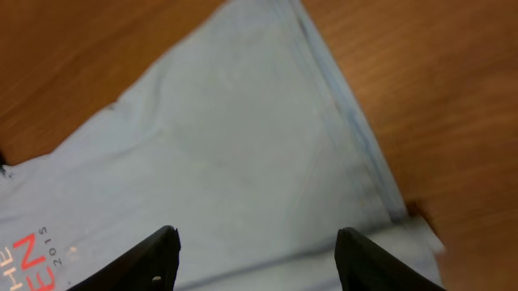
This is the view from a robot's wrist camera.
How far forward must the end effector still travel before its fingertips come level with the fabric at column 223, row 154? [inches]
About 6.7 inches

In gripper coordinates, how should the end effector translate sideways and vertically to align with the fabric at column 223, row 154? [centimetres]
3.5 centimetres to the left; 5.1 centimetres down

